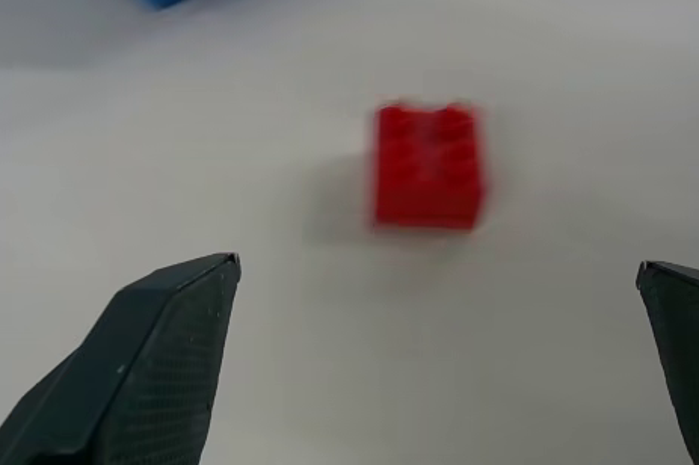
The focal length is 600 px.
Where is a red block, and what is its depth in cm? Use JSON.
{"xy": [431, 174], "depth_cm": 17.4}
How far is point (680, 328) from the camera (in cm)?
8.8
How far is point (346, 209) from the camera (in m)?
0.18
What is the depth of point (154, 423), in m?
0.07
